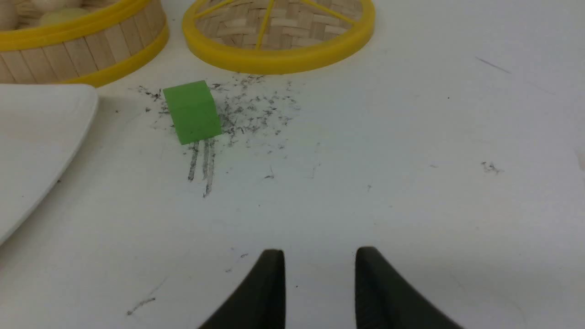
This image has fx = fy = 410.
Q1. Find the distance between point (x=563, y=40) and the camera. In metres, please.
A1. 0.445

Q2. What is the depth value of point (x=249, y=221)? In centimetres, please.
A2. 27.8

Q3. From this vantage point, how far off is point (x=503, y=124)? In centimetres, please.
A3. 34.4

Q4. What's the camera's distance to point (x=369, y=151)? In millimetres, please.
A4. 325

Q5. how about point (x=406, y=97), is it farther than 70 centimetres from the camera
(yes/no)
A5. No.

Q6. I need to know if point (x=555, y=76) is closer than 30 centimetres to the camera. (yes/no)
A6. No.

